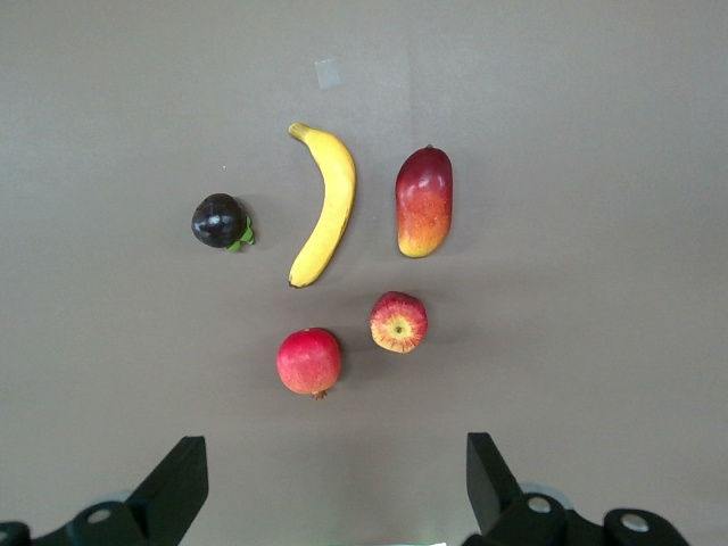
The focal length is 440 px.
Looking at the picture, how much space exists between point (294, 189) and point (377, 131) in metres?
0.12

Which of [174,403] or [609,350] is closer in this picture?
[609,350]

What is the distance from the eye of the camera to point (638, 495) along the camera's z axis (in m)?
0.59

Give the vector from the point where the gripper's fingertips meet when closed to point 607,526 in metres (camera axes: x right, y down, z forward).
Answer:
(0.065, -0.006, -0.065)

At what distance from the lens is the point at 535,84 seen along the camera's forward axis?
0.49 metres

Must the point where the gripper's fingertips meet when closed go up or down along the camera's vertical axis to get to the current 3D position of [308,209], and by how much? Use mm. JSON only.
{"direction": "up", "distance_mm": 145}

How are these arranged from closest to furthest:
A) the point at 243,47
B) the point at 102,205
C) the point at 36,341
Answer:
the point at 243,47 → the point at 102,205 → the point at 36,341

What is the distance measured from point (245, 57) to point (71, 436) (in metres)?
0.57

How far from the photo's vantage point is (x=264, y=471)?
618mm

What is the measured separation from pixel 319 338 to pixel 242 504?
0.995 feet

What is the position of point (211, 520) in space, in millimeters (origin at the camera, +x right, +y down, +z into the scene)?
(-229, 355, 641)

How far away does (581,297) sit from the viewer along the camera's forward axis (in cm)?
54.0

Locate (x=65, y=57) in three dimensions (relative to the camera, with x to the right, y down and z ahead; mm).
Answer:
(-351, -256, 508)

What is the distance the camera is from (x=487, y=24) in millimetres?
480

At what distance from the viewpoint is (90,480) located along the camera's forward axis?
636 millimetres

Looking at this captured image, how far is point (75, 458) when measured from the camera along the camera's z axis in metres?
0.63

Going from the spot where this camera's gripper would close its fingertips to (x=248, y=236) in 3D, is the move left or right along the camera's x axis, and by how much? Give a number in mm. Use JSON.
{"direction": "left", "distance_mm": 130}

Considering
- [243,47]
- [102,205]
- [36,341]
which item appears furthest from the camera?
[36,341]

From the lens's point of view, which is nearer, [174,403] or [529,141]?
[529,141]

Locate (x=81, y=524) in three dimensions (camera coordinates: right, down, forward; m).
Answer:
(-0.066, 0.057, 0.101)

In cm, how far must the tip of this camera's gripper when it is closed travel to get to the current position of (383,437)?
46.0

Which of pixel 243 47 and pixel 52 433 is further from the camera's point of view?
pixel 52 433

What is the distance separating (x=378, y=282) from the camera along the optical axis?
55.0 centimetres

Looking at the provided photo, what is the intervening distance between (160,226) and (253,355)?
0.20 m

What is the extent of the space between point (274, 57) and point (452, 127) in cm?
21.7

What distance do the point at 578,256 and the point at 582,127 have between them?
0.15 metres

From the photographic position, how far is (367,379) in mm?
579
